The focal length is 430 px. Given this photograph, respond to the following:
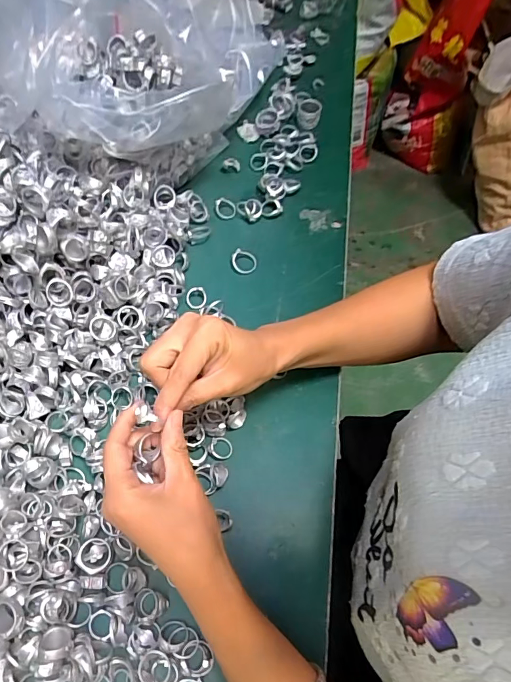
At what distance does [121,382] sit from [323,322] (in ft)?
0.615

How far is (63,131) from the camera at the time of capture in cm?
45.4

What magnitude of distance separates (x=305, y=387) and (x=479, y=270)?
15.6 cm

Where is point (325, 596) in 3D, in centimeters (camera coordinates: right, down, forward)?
(5.6, 20.5, 31.3)

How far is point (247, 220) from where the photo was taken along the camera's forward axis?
53.4cm

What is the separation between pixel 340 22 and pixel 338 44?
0.052m

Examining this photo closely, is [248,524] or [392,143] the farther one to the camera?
[392,143]

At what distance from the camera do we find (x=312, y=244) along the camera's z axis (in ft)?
1.730

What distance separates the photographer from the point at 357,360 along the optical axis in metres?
0.412

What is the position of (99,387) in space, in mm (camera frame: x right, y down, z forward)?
(-150, 47, 389)

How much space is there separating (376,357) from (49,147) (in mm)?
416

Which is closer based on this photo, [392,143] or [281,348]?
[281,348]

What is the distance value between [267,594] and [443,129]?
5.883ft

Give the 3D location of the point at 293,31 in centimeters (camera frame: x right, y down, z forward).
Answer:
(3.6, -39.4, 72.7)

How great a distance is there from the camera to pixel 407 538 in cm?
25.0

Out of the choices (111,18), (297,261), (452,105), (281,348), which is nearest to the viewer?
(281,348)

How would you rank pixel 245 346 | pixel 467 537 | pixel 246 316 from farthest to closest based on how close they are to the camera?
pixel 246 316 > pixel 245 346 > pixel 467 537

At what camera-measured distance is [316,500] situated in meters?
0.360

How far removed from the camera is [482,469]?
0.787ft

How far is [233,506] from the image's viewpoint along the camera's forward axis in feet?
1.122

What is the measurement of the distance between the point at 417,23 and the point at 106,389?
1.768 m

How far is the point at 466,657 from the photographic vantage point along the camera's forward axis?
0.624 feet

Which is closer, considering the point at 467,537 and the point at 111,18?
the point at 467,537
